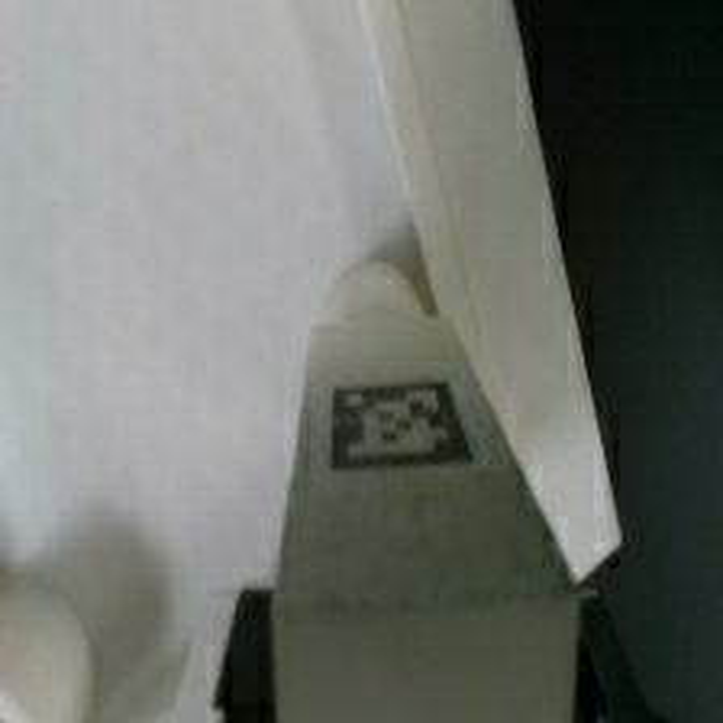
The depth at the spot at column 537, row 317 is 12cm.
Measured from the camera, the spot at column 682, row 382 is 15cm away.
The spot at column 537, row 317 and the spot at column 101, row 518 sit about 12cm from each other.
